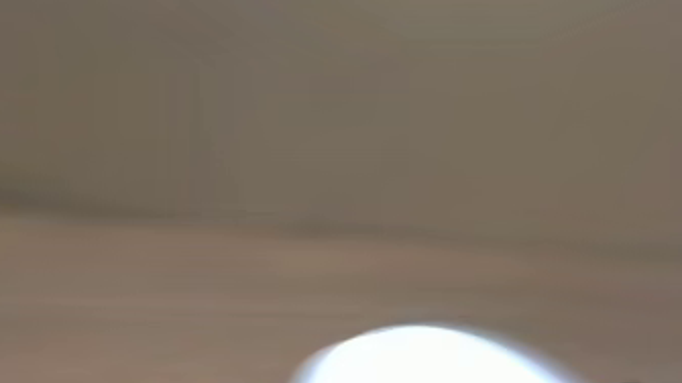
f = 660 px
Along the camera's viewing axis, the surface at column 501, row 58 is 0.678 m out.
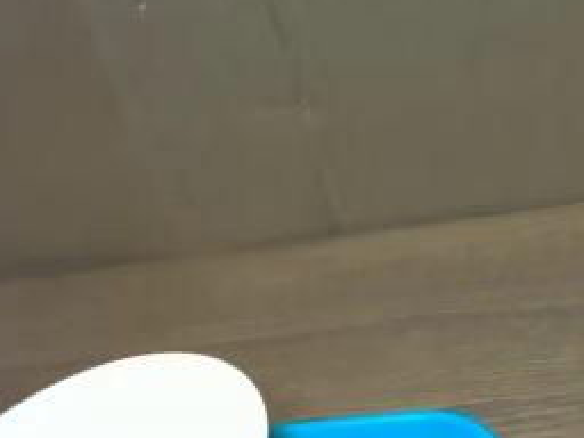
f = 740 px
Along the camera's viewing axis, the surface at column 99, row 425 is 0.438 m out.
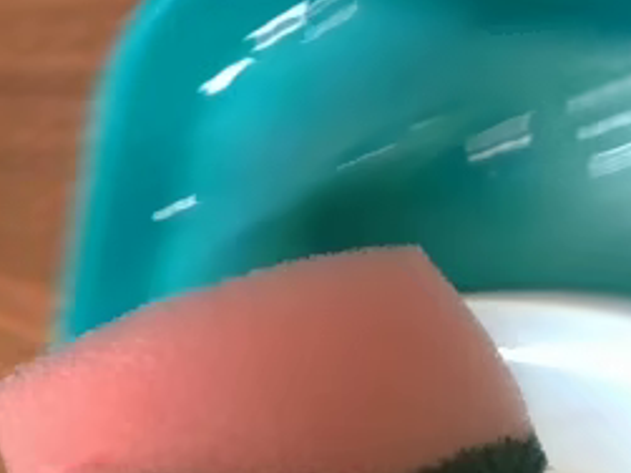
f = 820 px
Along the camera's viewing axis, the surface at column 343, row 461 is 0.069 m out.
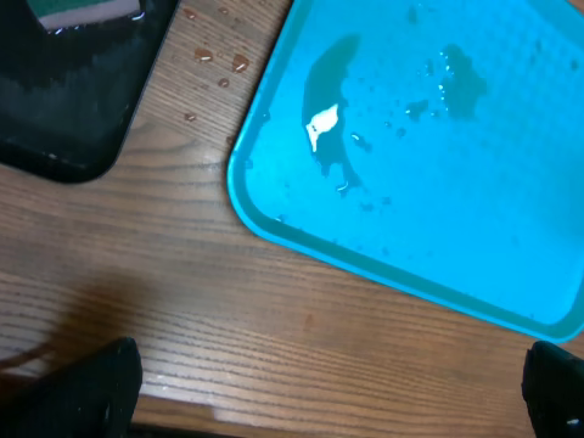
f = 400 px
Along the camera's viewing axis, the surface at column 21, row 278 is 0.265 m out.
